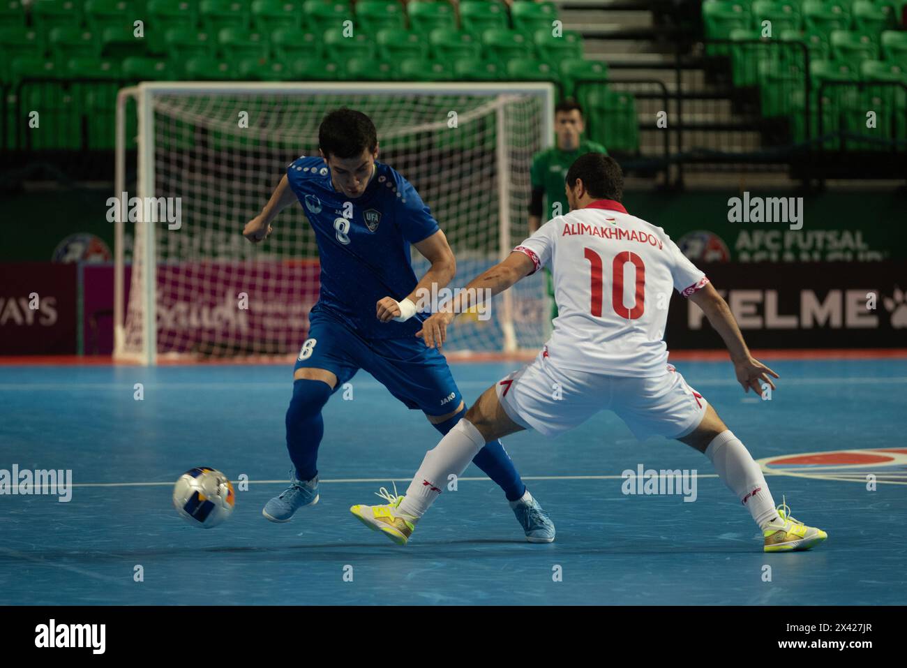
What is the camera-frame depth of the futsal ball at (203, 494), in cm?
573.8
